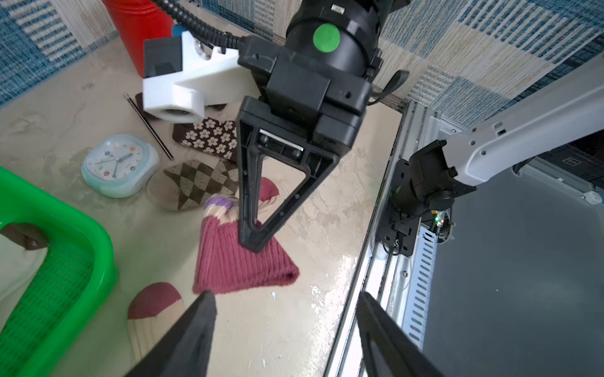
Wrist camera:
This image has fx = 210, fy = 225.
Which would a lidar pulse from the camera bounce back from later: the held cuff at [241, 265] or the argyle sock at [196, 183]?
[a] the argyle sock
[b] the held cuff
a
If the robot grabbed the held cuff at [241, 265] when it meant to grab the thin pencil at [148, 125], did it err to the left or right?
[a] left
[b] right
b
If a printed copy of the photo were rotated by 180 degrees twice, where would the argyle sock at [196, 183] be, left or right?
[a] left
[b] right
a
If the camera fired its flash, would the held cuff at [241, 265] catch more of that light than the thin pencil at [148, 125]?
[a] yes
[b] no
a
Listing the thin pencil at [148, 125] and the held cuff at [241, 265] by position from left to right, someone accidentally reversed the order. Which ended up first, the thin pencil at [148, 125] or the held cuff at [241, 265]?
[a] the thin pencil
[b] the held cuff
b
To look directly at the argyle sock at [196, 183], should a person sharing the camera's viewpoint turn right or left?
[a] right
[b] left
b
